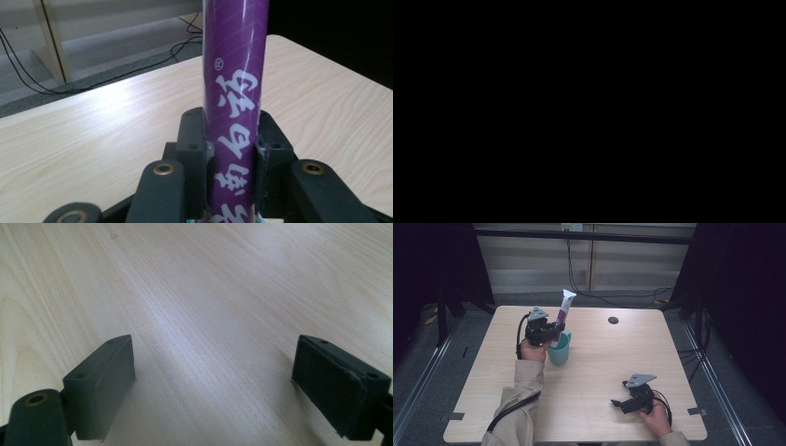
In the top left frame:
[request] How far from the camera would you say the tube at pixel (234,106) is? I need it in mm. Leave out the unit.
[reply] 80
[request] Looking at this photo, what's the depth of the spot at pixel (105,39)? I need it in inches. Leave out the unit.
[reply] 70.0
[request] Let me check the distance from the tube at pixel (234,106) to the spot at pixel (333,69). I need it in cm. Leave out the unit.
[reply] 49.6
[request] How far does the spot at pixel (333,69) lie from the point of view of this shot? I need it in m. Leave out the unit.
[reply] 0.496
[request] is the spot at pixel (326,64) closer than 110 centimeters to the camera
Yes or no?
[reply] Yes.
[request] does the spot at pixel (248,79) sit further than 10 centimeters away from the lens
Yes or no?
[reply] No.
